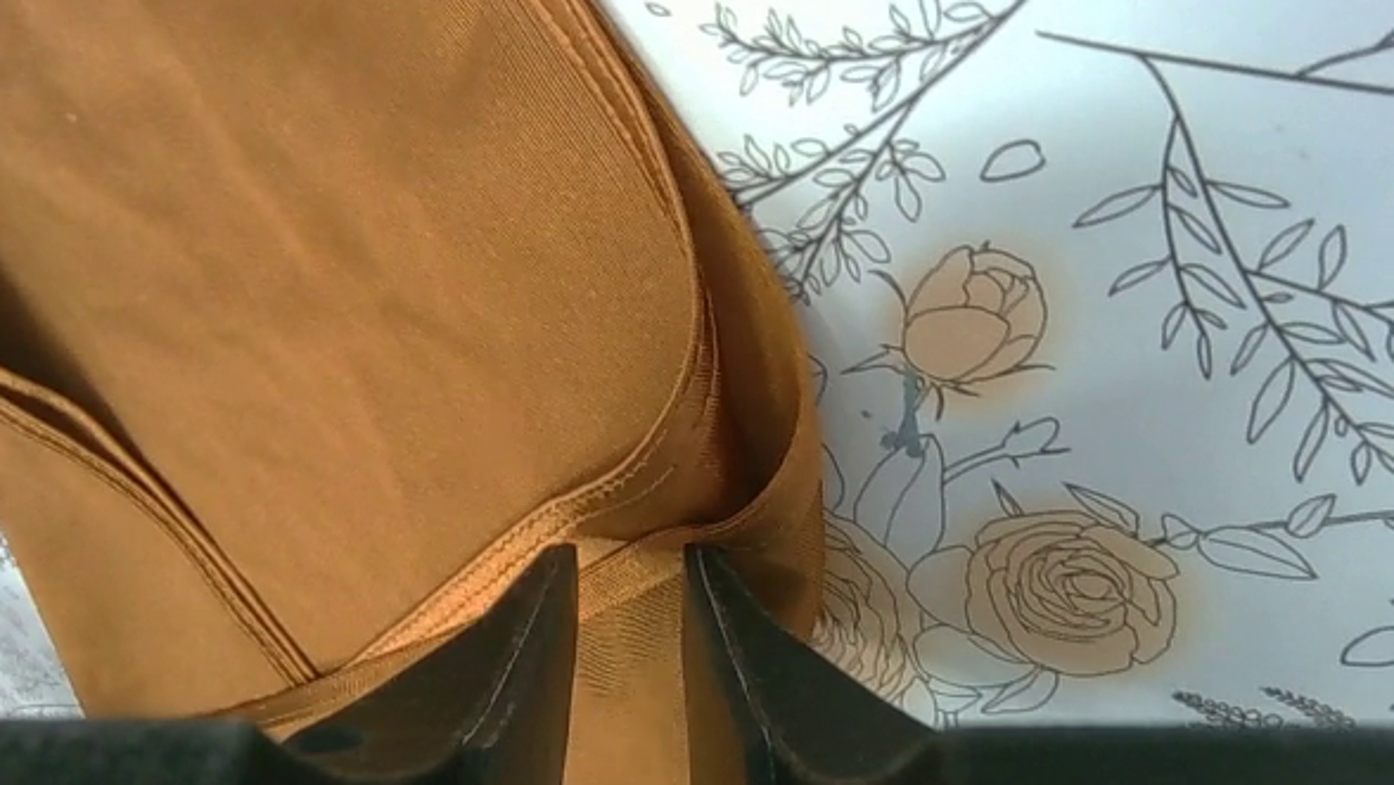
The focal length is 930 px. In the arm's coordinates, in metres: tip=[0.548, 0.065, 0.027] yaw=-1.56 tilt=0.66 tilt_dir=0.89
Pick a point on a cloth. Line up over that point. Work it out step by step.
Cloth: pixel (316, 285)
Going straight down, the gripper lands at: (640, 552)
Error right in the image ≈ -0.070 m
Error up in the image ≈ 0.035 m
Image right, in the arm's axes = (cos(yaw), sin(yaw)) = (cos(-1.56), sin(-1.56)) = (0.011, -1.000)
Image up, in the arm's axes = (-sin(yaw), cos(yaw)) = (1.000, 0.011)
Move = error right × image right + error up × image up = -0.070 × (0.011, -1.000) + 0.035 × (1.000, 0.011) = (0.034, 0.070) m
New position = tip + move = (0.548, 0.065) + (0.034, 0.070) = (0.582, 0.135) m
Distance to move = √(0.034² + 0.070²) = 0.078 m
Lined up before moving (within 0.02 m)? 0.078 ≥ 0.02, so no
